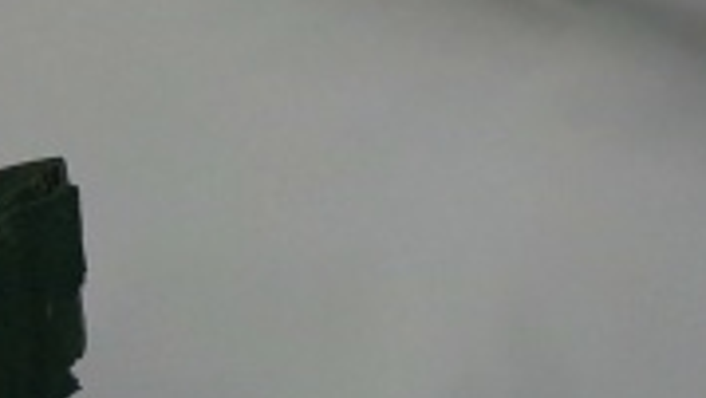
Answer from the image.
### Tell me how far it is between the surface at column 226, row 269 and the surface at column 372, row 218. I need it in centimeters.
4.6 centimeters

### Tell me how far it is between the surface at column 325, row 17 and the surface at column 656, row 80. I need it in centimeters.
13.2 centimeters

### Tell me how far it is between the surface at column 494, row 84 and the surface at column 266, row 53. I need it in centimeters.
8.2 centimeters

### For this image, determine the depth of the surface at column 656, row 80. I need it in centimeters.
32.9 centimeters

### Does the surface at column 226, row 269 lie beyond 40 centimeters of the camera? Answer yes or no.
no

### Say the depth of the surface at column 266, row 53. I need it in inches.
11.4 inches

